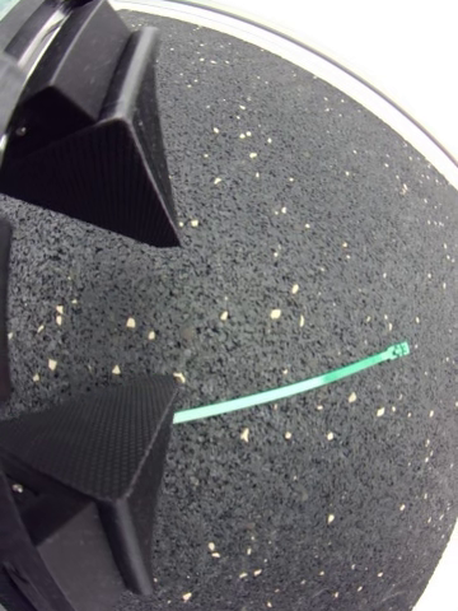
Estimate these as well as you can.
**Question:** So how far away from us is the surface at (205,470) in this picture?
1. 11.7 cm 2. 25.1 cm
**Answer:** 1

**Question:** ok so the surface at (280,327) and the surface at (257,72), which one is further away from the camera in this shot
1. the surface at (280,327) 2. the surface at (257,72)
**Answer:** 2

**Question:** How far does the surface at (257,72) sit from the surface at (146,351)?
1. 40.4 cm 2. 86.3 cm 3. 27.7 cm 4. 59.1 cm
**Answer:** 3

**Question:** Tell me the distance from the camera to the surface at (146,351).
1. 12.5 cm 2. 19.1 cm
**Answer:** 1

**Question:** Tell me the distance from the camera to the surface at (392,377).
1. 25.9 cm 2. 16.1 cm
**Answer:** 2

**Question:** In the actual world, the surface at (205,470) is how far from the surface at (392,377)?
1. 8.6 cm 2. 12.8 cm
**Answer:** 2

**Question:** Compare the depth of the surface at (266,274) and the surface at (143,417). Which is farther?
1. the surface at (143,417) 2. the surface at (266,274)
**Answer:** 2

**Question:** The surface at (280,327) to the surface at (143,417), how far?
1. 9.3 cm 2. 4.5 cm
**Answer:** 1

